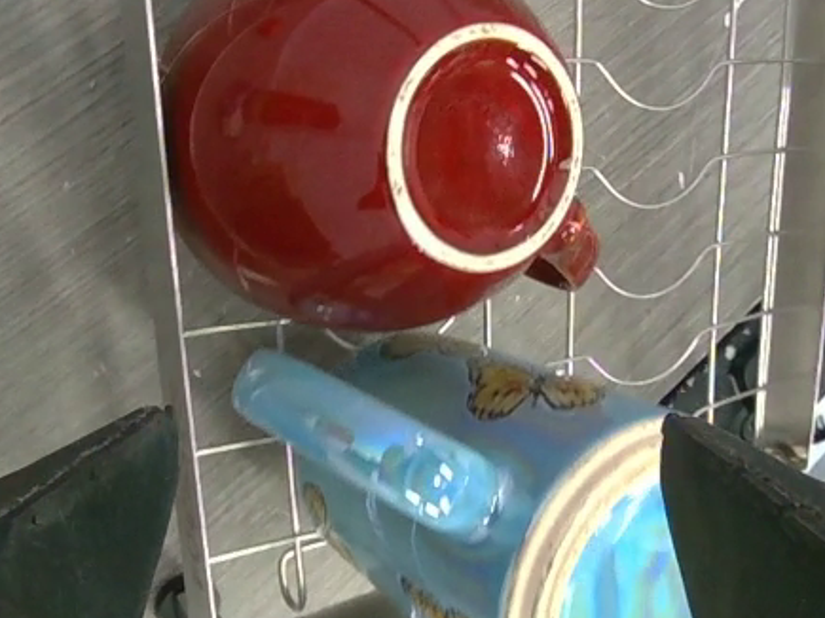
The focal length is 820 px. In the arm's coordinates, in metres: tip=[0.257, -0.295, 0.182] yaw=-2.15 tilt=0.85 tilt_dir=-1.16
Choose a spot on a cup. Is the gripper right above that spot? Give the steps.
Cup: pixel (478, 461)
Spot straight below the gripper: (292, 365)
Offset right in the picture ≈ 0.028 m
Offset up in the picture ≈ -0.019 m
Picture right, in the arm's axes = (cos(yaw), sin(yaw)) = (cos(-2.15), sin(-2.15)) = (-0.547, -0.837)
Picture up, in the arm's axes = (-sin(yaw), cos(yaw)) = (0.837, -0.547)
Move = offset right · picture right + offset up · picture up = 0.028 · (-0.547, -0.837) + (-0.019) · (0.837, -0.547) = (-0.031, -0.013) m
Target = tip + move = (0.257, -0.295) + (-0.031, -0.013) = (0.226, -0.308) m
Length of the move = √((-0.031)² + (-0.013)²) = 0.034 m
Lined up (within 0.02 m)? 0.034 ≥ 0.02, so no
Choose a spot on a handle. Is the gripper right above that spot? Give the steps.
Handle: pixel (421, 471)
Spot straight below the gripper: (292, 365)
Offset right in the picture ≈ 0.015 m
Offset up in the picture ≈ -0.019 m
Picture right, in the arm's axes = (cos(yaw), sin(yaw)) = (cos(-2.15), sin(-2.15)) = (-0.547, -0.837)
Picture up, in the arm's axes = (-sin(yaw), cos(yaw)) = (0.837, -0.547)
Move = offset right · picture right + offset up · picture up = 0.015 · (-0.547, -0.837) + (-0.019) · (0.837, -0.547) = (-0.024, -0.002) m
Target = tip + move = (0.257, -0.295) + (-0.024, -0.002) = (0.233, -0.297) m
Length of the move = √((-0.024)² + (-0.002)²) = 0.024 m
Lined up (within 0.02 m)? 0.024 ≥ 0.02, so no
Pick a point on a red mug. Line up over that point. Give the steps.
Red mug: pixel (372, 107)
Spot straight below the gripper: (292, 365)
Offset right in the picture ≈ 0.011 m
Offset up in the picture ≈ 0.058 m
Picture right, in the arm's axes = (cos(yaw), sin(yaw)) = (cos(-2.15), sin(-2.15)) = (-0.547, -0.837)
Picture up, in the arm's axes = (-sin(yaw), cos(yaw)) = (0.837, -0.547)
Move = offset right · picture right + offset up · picture up = 0.011 · (-0.547, -0.837) + 0.058 · (0.837, -0.547) = (0.043, -0.041) m
Target = tip + move = (0.257, -0.295) + (0.043, -0.041) = (0.300, -0.336) m
Length of the move = √(0.043² + (-0.041)²) = 0.059 m
Lined up to begin with (within 0.02 m)? 0.059 ≥ 0.02, so no
